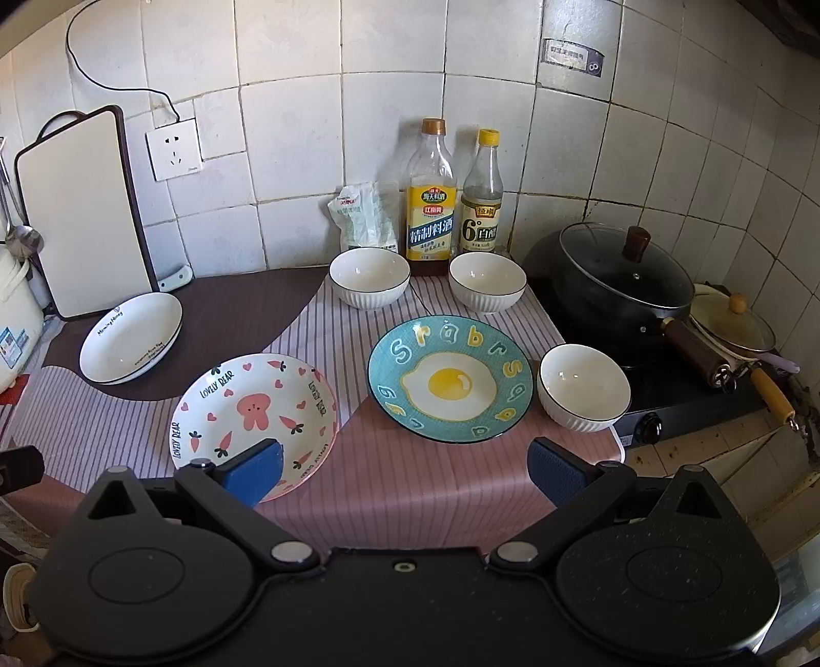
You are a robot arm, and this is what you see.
Prompt: Estimate the smaller white bowl @ (368, 278)'s real width, not how big it looks in the image.
(a) 1007 mm (b) 489 mm (c) 115 mm (d) 237 mm
Response: c

Prompt: Where along the depth axis is the white cutting board @ (92, 237), counting from the camera?
(a) 463 mm (b) 954 mm (c) 665 mm
Response: a

